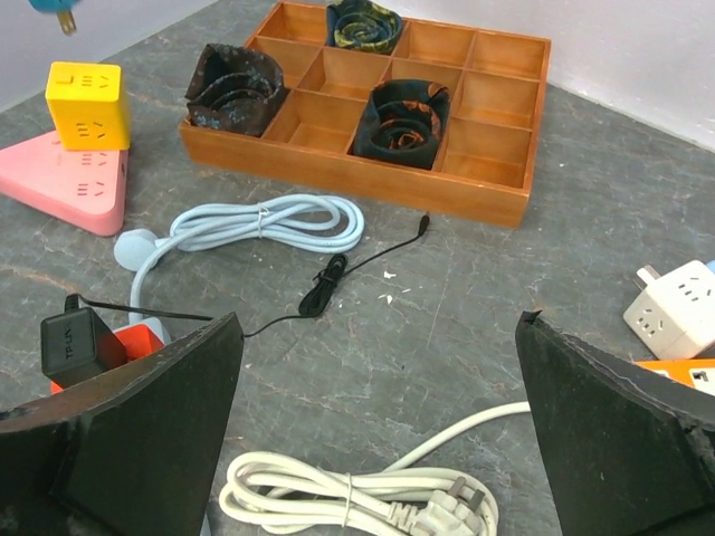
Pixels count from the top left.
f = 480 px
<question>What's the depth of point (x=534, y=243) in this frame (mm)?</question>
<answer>444 mm</answer>
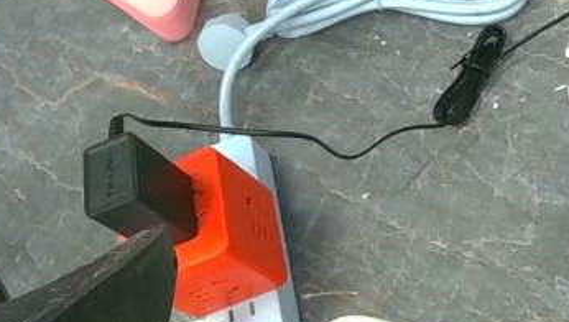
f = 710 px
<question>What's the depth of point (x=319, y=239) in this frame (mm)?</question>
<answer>407 mm</answer>
